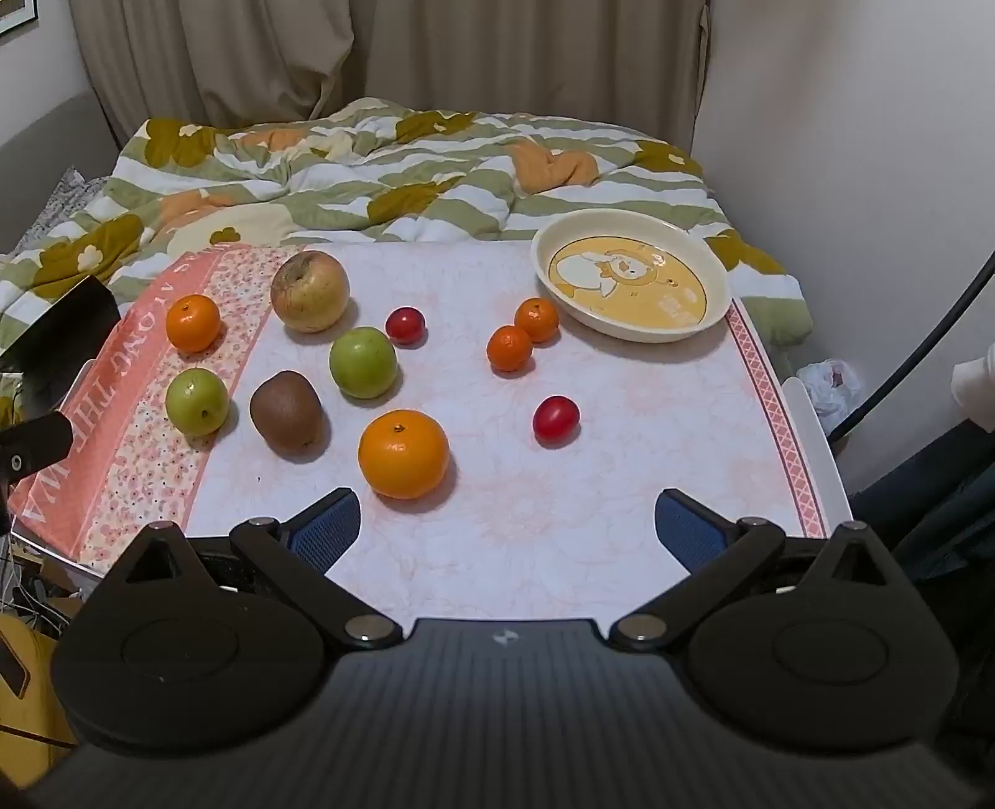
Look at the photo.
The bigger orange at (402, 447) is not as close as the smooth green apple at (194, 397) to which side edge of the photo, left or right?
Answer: left
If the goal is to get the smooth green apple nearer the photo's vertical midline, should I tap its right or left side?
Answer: left
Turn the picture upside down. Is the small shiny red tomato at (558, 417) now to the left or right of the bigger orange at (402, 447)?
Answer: left
